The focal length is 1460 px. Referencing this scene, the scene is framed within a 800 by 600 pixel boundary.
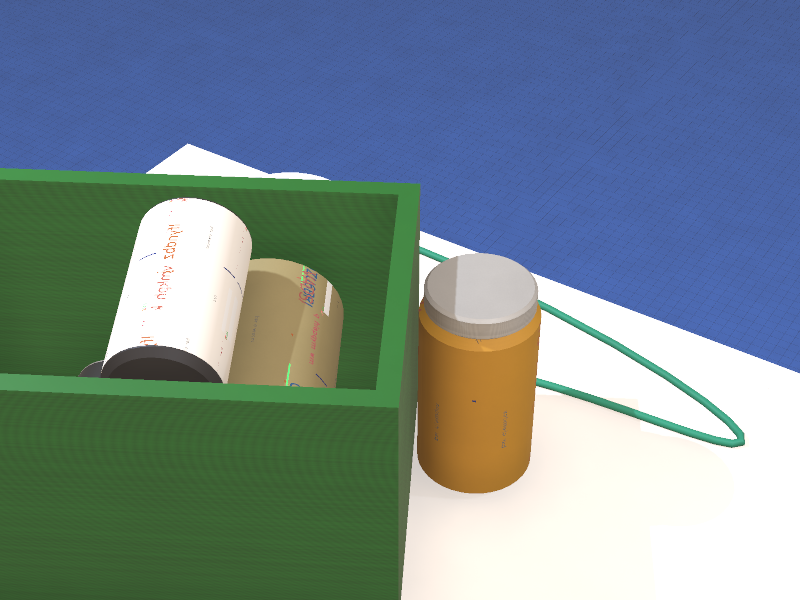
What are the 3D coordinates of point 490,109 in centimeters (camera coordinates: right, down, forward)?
(16.9, -35.6, 273.6)

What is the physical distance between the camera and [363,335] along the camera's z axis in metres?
0.946

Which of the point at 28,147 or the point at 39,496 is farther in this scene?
the point at 28,147

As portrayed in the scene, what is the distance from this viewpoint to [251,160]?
259.9 centimetres

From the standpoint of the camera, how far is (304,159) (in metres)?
2.602

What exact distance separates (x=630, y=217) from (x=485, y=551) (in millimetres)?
1645

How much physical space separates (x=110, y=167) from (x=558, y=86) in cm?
86.2

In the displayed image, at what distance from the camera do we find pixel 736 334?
7.289 ft

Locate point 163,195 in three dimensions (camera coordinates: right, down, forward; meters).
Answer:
(-0.143, -0.063, 0.887)

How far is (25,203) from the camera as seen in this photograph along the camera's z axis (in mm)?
898

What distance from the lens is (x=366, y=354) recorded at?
0.956 m

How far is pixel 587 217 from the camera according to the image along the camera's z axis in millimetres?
2462

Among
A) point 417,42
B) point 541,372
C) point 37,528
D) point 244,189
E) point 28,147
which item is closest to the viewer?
point 37,528

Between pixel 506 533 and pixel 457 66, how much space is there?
6.765ft

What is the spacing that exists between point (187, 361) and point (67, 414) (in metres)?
0.066

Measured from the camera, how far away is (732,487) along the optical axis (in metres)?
0.921

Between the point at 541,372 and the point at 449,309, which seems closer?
the point at 449,309
